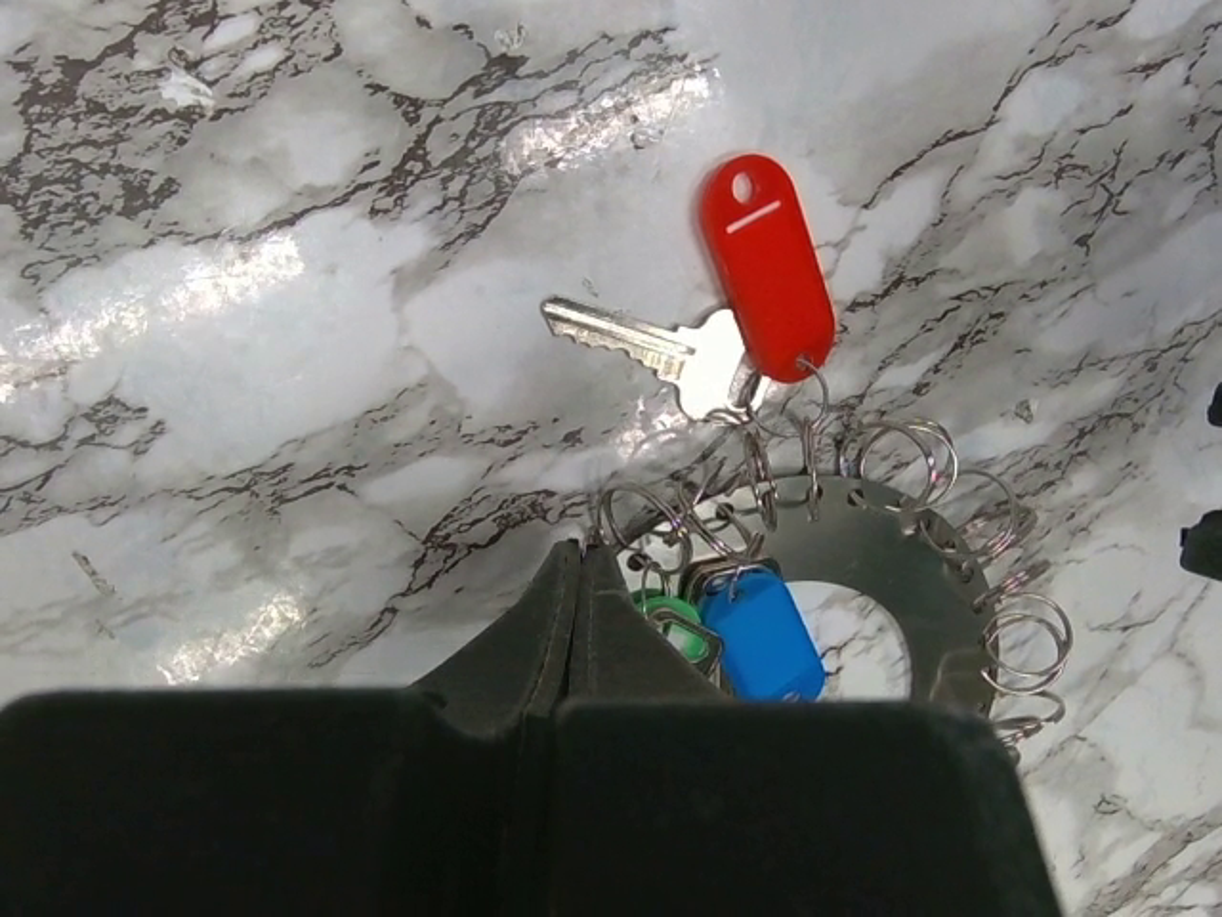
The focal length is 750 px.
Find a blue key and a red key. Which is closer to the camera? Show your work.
Blue key: pixel (770, 658), depth ≈ 17.7 cm
Red key: pixel (753, 220), depth ≈ 15.2 cm
Compare the depths: 15.2 < 17.7
Answer: red key
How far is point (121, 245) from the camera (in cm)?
12.6
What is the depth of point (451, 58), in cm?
13.2
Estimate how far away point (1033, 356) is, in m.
0.19
